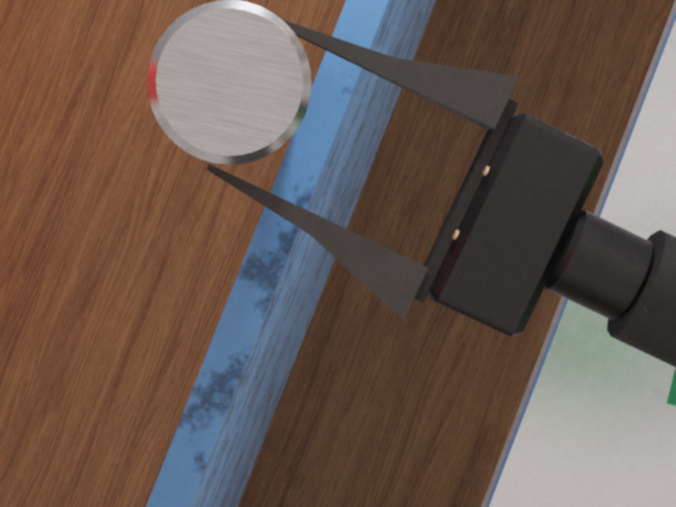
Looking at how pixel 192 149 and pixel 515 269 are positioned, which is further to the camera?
pixel 515 269

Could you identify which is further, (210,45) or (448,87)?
(448,87)

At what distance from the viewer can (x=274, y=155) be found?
1822mm

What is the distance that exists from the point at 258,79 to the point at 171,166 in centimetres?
107.9

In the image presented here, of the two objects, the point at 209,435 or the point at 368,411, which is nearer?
the point at 209,435

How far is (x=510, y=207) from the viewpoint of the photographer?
0.81m

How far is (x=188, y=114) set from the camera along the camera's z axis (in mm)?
751

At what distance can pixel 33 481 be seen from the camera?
70.91 inches

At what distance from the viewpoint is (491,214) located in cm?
80.5

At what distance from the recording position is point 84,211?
71.58 inches

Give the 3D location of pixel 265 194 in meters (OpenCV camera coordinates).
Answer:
(-0.035, -0.028, 0.805)

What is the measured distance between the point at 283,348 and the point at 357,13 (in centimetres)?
49.6

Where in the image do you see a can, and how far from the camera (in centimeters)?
(229, 82), 75.1 centimeters

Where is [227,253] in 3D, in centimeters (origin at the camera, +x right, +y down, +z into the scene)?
(-12.0, 0.0, 181.5)

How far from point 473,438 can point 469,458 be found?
21 mm

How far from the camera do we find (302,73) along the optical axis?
754mm

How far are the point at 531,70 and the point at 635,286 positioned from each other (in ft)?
3.44

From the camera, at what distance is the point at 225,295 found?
181.3 centimetres
